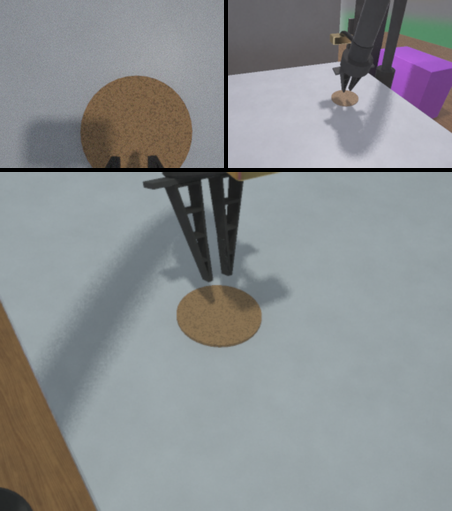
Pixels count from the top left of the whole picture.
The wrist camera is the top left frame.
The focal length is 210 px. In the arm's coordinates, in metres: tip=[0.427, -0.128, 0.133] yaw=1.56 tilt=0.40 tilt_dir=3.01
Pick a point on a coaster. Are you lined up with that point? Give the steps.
Coaster: at (136, 128)
Spot straight below the gripper: (131, 149)
Error right in the picture: about 0.005 m
Error up in the picture: about 0.017 m
Picture right, in the arm's axes = (cos(yaw), sin(yaw)) = (cos(1.56), sin(1.56)) = (0.011, 1.000)
Picture up, in the arm's axes = (-sin(yaw), cos(yaw)) = (-1.000, 0.011)
Move = error right * picture right + error up * picture up = 0.005 * (0.011, 1.000) + 0.017 * (-1.000, 0.011) = (-0.017, 0.005) m
New position = tip + move = (0.427, -0.128) + (-0.017, 0.005) = (0.410, -0.123) m
Distance to move = sqrt((-0.017)^2 + 0.005^2) = 0.018 m
Lined up (within 0.02 m)? 0.018 < 0.02, so yes
